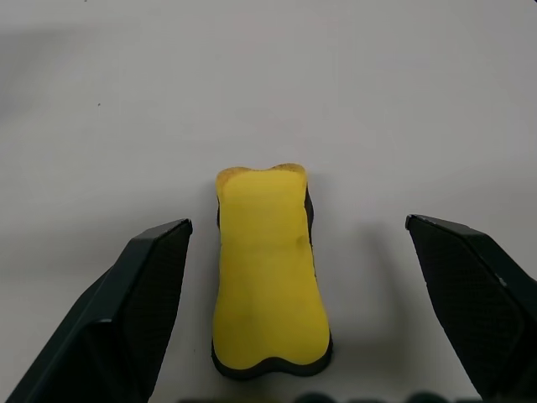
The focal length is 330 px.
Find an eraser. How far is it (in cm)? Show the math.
Location: (269, 269)
Edges: (263, 170), (273, 371)
Span in pixels = √((273 - 263)² + (371 - 170)²) = 201 px
Physical span ≈ 6.7 cm
Depth = focal length × physical span / span in pixels = 330 × 6.7 / 201 = 11.0 cm
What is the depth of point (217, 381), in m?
0.103
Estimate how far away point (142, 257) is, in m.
0.071
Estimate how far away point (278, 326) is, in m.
0.096
